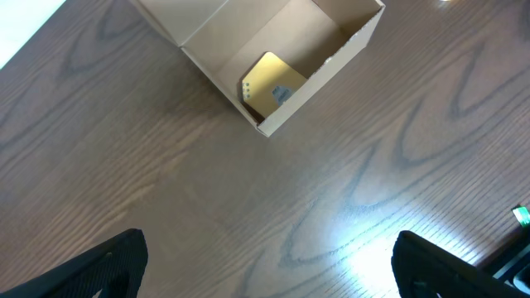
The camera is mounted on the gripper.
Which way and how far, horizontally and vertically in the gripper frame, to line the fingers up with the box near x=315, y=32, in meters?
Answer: right by 0.072 m and up by 0.053 m
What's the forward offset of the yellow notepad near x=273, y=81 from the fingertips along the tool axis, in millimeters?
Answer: ~316 mm
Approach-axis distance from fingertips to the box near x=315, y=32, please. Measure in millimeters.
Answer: ~359 mm
